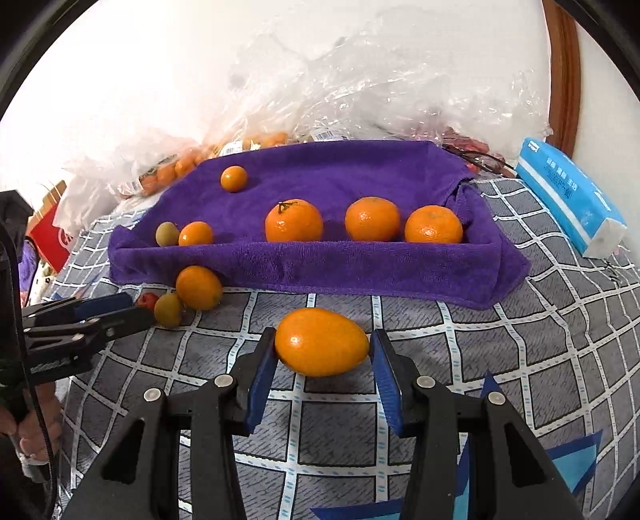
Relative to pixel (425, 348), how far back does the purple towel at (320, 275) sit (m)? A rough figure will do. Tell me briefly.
Just about 0.03 meters.
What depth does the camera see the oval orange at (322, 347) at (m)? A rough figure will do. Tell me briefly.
Close to 0.10 meters.
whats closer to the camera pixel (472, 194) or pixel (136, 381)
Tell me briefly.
Pixel (136, 381) is the nearer one.
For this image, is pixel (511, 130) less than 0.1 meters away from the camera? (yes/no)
No.
